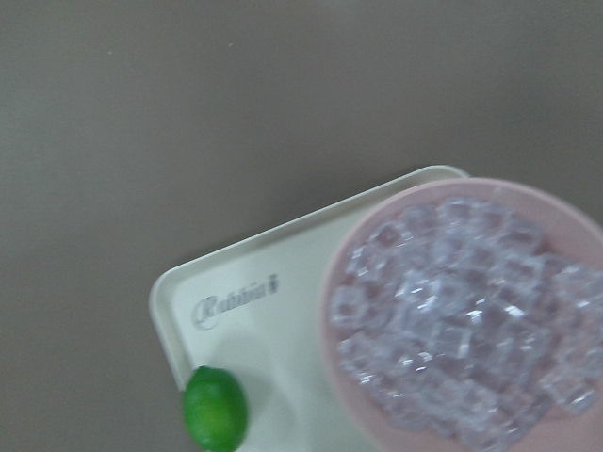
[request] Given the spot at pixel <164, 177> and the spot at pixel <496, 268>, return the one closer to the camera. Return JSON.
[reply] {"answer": "spot at pixel <496, 268>"}
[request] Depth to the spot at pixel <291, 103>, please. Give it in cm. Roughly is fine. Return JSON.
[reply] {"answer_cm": 40}
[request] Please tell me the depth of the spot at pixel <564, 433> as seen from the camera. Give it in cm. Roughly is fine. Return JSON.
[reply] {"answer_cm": 28}
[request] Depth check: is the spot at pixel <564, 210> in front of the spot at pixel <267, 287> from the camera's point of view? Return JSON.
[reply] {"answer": true}
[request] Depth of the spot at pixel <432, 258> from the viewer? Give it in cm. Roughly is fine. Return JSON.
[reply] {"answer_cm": 31}
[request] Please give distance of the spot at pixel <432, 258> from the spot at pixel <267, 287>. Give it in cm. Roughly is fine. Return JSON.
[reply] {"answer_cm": 15}
